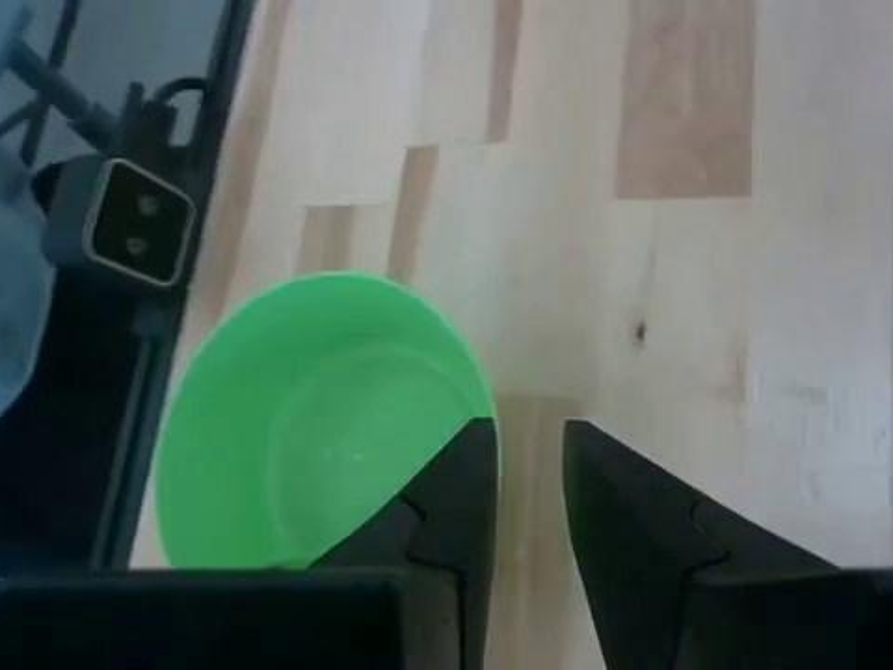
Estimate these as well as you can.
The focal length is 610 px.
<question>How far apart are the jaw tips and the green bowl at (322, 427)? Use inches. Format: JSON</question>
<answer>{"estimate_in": 5.6}</answer>
